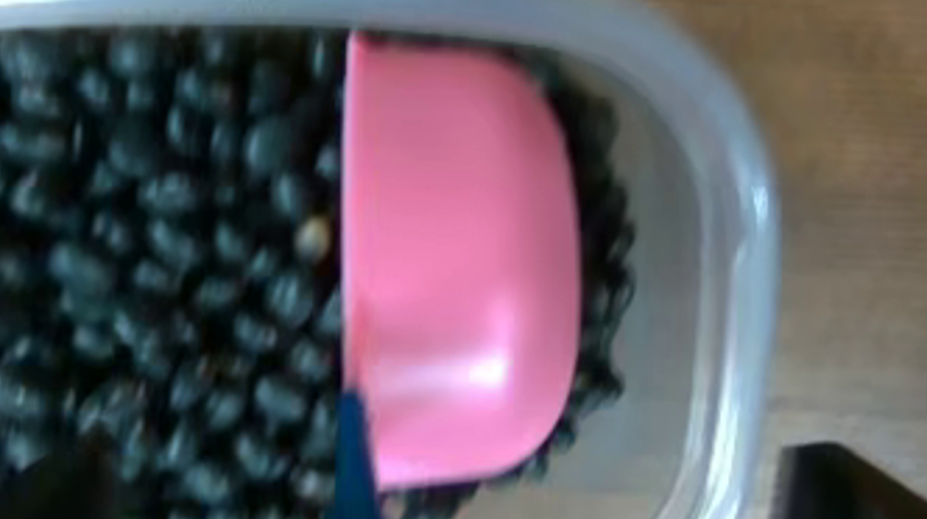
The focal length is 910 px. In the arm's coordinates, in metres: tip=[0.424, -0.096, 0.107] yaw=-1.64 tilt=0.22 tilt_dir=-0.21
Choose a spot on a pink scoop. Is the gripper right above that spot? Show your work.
Pink scoop: at (459, 185)
Going straight down, the gripper lands at: (453, 351)
Error right in the picture ~ 0.000 m
Error up in the picture ~ 0.022 m
Picture right, in the arm's axes = (cos(yaw), sin(yaw)) = (cos(-1.64), sin(-1.64)) = (-0.069, -0.998)
Picture up, in the arm's axes = (-sin(yaw), cos(yaw)) = (0.998, -0.069)
Move = error right * picture right + error up * picture up = 0.000 * (-0.069, -0.998) + 0.022 * (0.998, -0.069) = (0.022, -0.002) m
New position = tip + move = (0.424, -0.096) + (0.022, -0.002) = (0.446, -0.098) m
Distance to move = sqrt(0.022**2 + (-0.002)**2) = 0.022 m
Lined up (within 0.02 m)? 0.022 >= 0.02, so no
